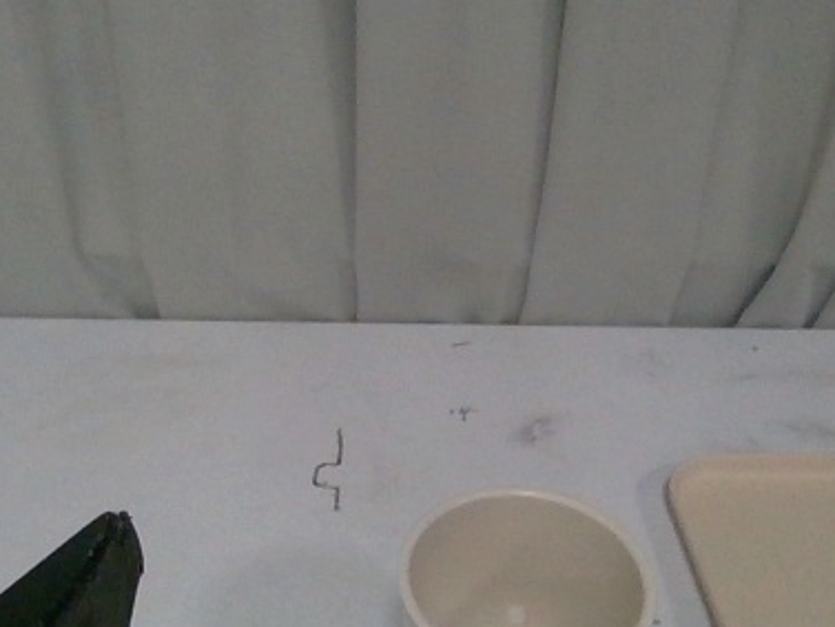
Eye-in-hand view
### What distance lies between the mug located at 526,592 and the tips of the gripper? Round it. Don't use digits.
Thirty-one centimetres.

